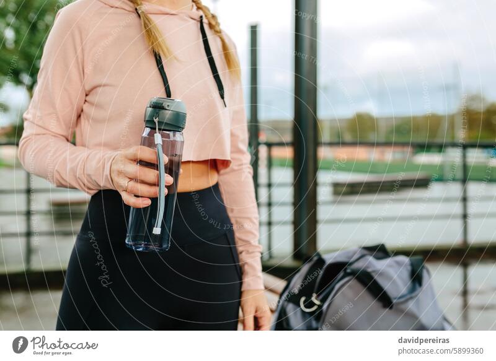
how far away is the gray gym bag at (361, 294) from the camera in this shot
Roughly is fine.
approximately 181 centimetres
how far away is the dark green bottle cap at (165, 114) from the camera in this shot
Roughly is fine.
approximately 125 centimetres
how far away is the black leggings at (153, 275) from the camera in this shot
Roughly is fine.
approximately 135 centimetres
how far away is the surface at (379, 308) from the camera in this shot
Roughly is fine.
approximately 181 centimetres
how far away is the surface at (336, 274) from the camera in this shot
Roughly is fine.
approximately 188 centimetres
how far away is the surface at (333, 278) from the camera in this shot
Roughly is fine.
approximately 188 centimetres
